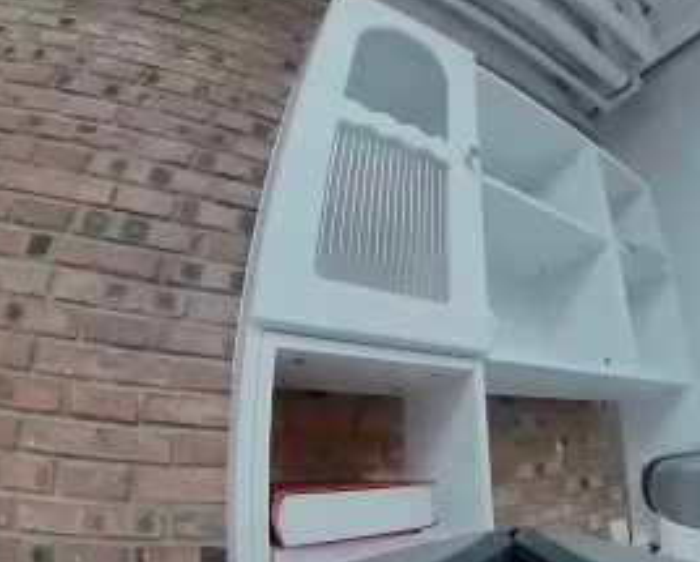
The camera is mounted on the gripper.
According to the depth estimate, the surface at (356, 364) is 48.9 centimeters from the camera.
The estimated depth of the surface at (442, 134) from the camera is 64.1 centimeters.
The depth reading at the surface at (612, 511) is 80.3 centimeters.
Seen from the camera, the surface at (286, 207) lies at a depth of 47.9 centimeters.
